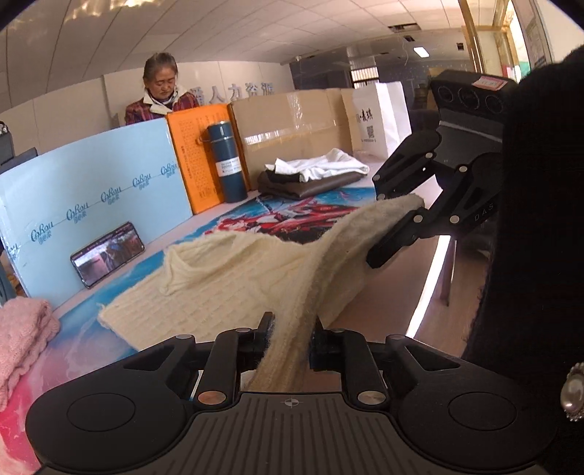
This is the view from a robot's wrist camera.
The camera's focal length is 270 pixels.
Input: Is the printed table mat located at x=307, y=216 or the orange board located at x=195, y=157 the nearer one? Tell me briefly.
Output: The printed table mat is the nearer one.
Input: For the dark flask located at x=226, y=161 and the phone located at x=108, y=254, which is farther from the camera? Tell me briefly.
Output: The farther one is the dark flask.
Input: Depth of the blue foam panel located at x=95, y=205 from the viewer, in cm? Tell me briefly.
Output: 43.9 centimeters or so.
